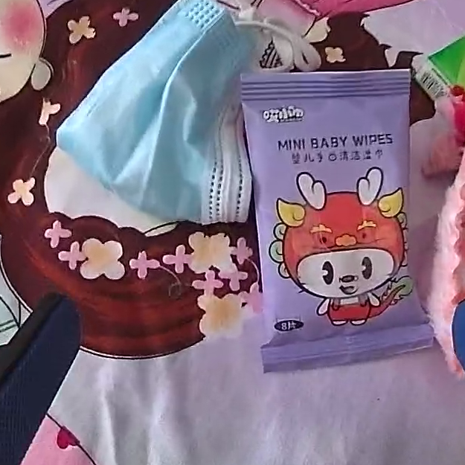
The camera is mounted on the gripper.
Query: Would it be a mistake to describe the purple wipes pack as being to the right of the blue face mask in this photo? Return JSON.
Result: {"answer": "no"}
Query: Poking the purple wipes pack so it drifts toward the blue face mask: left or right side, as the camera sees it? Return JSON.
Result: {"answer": "right"}
